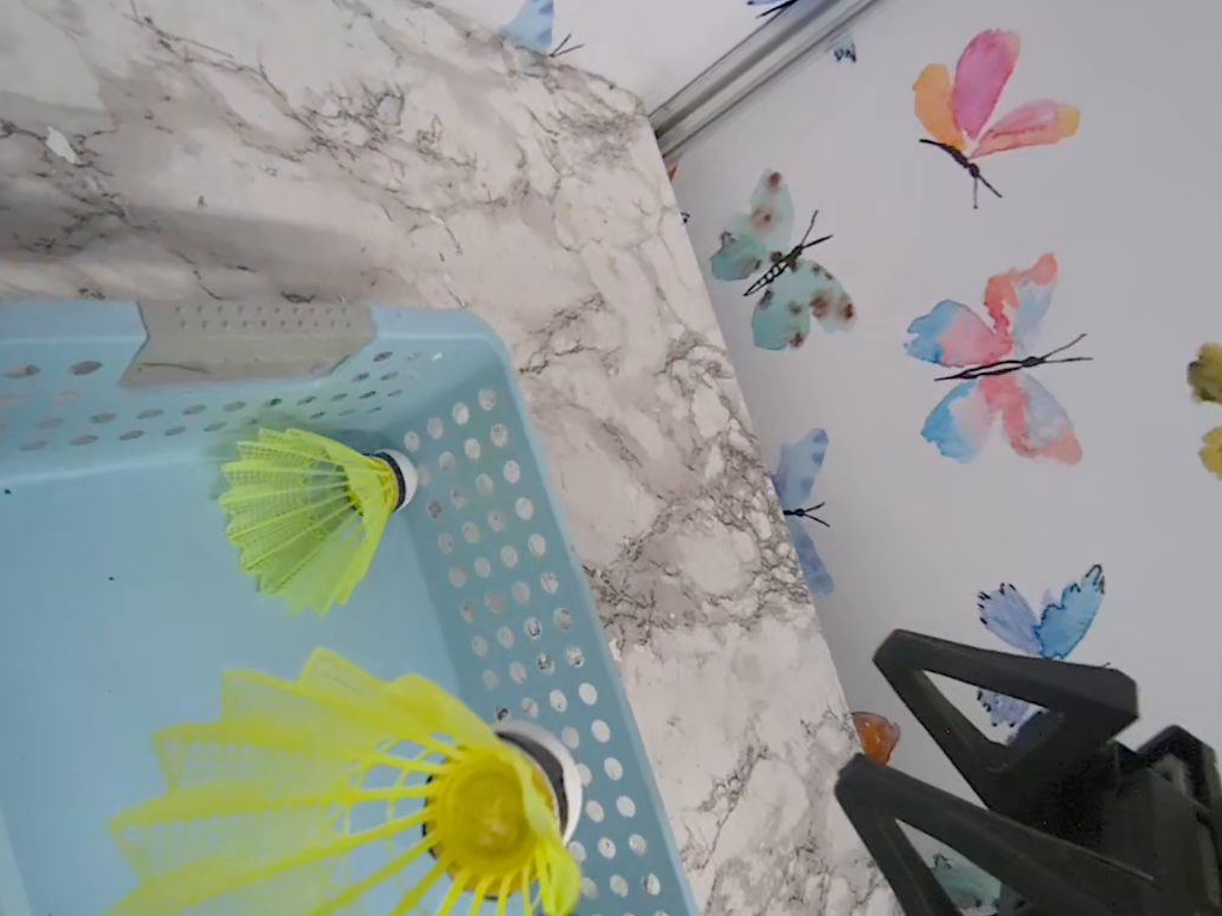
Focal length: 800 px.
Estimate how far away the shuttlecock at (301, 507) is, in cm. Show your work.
Real size ≈ 5.9 cm
Opposite edges: (257, 582), (340, 444)
Size in pixels = √((340 - 257)² + (582 - 444)²) = 161 px
Distance from the camera = focal length · real size / size in pixels = 800 · 5.9 / 161 = 29.3 cm
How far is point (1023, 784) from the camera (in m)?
0.263
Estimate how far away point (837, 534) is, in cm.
72.1
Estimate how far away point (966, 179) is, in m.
0.627
